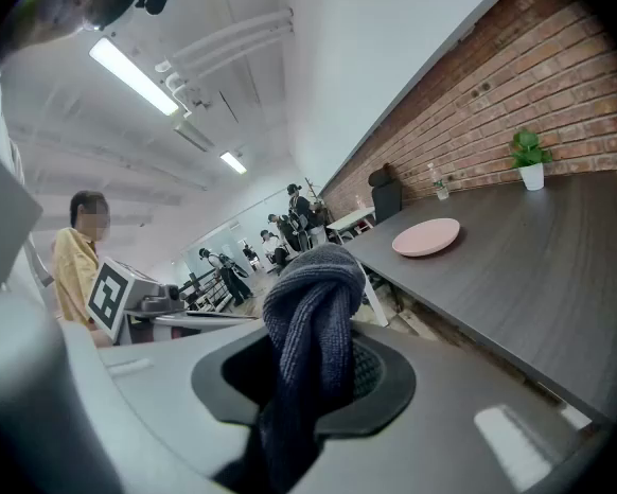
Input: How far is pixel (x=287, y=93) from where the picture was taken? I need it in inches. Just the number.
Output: 76.3
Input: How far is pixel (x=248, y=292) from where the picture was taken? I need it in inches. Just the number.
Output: 143.6
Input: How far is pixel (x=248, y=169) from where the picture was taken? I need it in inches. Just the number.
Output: 159.1
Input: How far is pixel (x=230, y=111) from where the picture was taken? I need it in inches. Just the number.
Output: 64.0
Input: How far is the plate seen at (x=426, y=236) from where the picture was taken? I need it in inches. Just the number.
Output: 21.1
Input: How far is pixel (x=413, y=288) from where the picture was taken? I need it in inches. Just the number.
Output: 14.3
